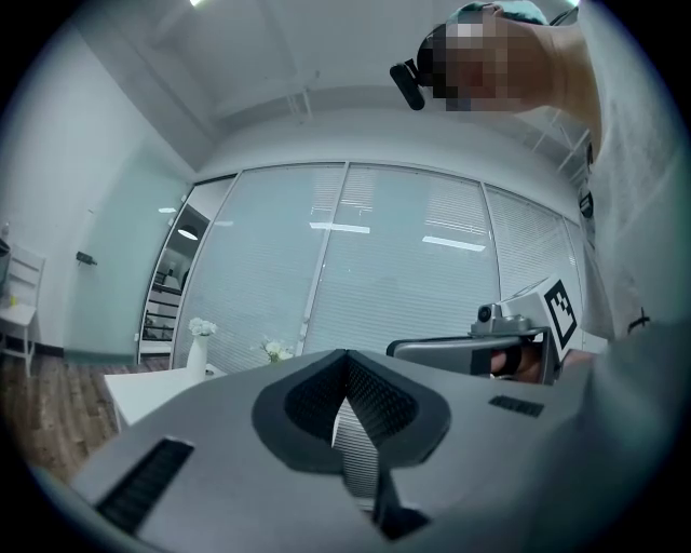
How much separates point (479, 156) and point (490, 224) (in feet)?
2.63

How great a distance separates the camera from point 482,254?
0.81 meters

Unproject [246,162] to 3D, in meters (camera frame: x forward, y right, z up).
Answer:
(1.320, -1.014, 1.153)

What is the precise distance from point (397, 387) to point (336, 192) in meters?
1.19

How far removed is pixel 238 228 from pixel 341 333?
1079mm

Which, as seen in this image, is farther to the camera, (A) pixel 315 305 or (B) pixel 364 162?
(B) pixel 364 162

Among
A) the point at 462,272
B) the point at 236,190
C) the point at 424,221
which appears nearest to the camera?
the point at 462,272

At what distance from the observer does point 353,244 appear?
93.2 centimetres

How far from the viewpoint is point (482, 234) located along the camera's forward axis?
0.85 m

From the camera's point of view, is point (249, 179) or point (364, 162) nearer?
point (364, 162)

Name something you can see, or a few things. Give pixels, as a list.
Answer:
- table (140, 391)

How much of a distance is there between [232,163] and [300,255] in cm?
153.5

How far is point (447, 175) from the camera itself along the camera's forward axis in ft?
3.31

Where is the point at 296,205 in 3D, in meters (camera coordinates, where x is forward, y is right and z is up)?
(1.074, -0.348, 0.489)

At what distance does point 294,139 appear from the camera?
1.32 m

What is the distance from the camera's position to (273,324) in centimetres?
84.6

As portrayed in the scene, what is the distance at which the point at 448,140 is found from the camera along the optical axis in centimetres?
111.2

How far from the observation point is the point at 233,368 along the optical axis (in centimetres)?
78.4
